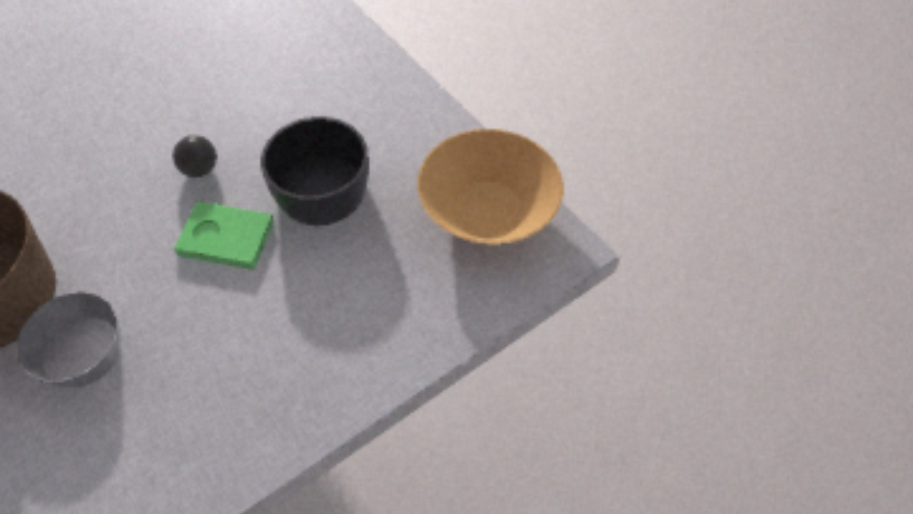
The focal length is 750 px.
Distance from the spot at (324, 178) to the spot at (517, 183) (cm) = 19.1
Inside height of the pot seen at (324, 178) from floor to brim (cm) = 4.8
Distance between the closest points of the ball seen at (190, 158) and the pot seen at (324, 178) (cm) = 5.9
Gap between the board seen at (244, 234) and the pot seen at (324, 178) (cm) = 1.0
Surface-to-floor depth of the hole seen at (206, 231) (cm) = 0.4
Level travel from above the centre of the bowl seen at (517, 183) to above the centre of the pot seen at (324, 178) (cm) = 16.6
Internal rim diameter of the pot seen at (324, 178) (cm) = 9.4
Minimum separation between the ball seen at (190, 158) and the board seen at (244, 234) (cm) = 2.9
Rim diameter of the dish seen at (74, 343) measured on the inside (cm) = 8.0
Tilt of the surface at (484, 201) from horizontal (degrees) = 0
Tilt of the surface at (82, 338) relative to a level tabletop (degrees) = 0
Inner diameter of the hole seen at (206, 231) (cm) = 2.6
